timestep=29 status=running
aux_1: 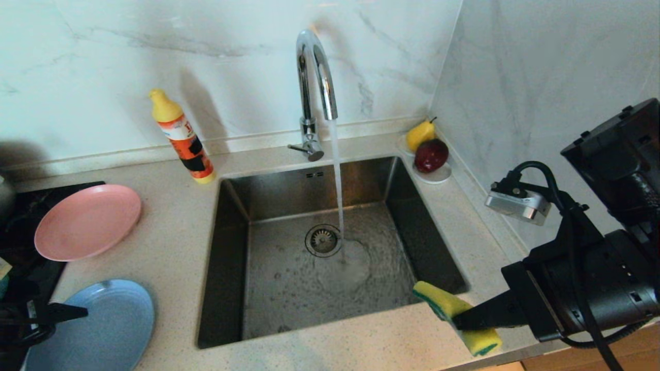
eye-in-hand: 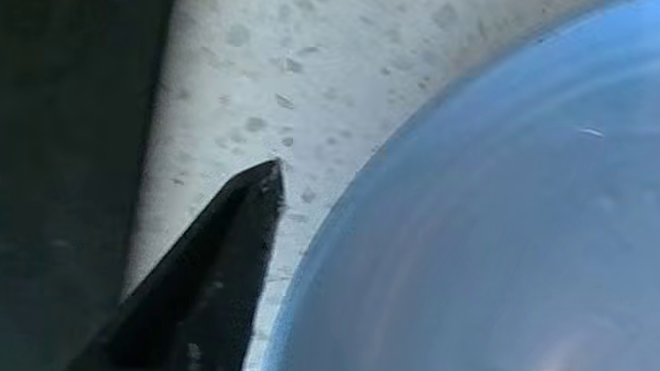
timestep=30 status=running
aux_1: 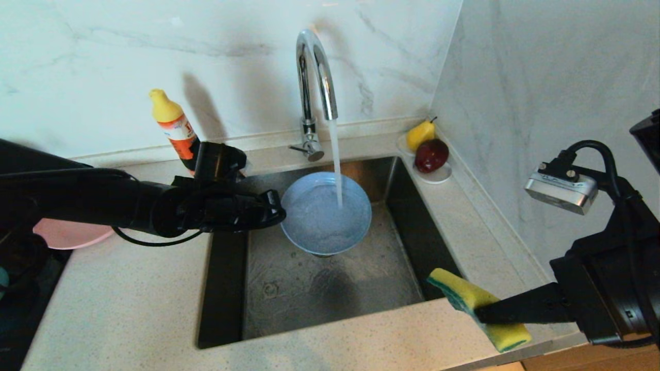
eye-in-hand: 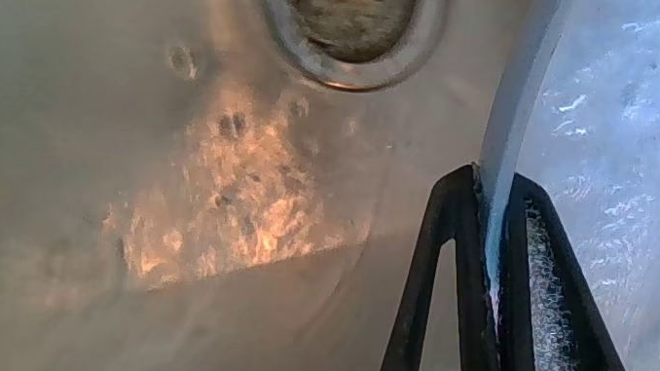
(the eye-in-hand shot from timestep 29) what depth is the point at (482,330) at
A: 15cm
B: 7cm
A
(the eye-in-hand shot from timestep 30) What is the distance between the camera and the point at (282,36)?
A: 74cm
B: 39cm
B
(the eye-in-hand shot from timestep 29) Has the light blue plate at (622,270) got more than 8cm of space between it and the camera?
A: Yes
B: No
A
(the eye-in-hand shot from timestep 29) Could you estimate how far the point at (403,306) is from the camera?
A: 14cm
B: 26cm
A
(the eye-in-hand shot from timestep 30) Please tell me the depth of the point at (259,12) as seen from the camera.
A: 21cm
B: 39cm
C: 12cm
B
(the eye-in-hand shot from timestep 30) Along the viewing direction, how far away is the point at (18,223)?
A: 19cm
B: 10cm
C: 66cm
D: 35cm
D
